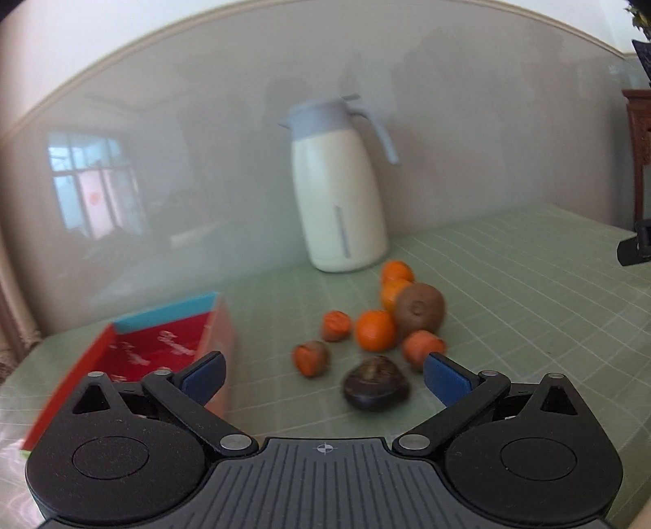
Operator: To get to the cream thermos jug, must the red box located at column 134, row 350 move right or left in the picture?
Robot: right
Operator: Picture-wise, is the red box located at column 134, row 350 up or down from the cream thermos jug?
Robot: down
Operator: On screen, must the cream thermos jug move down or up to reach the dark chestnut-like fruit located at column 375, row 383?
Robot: down
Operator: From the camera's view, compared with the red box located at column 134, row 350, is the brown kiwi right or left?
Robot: right
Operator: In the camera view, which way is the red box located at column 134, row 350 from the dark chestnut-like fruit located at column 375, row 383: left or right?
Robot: left
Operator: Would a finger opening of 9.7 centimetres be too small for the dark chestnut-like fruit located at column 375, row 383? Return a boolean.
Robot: False
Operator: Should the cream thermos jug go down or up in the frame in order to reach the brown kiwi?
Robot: down
